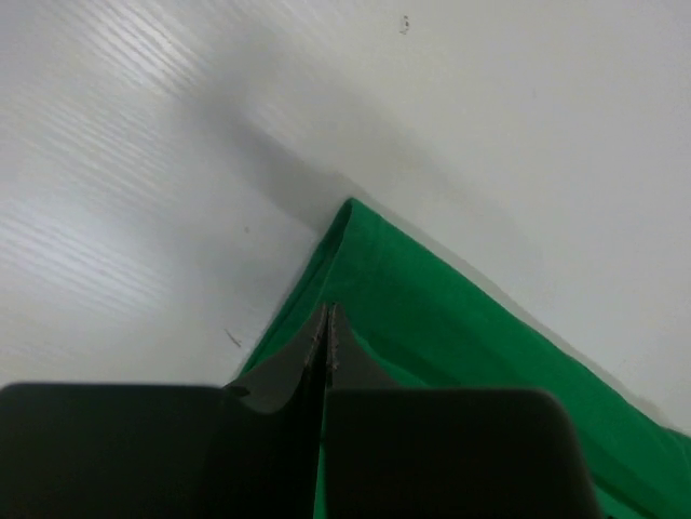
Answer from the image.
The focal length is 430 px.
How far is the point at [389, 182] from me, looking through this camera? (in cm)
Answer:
21cm.
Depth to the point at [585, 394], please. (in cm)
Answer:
29cm.
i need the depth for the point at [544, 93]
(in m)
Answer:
0.21m.
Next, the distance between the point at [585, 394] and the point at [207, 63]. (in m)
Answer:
0.31m.
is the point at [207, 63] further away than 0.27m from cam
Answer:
No.
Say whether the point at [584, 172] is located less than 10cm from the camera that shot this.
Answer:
No.
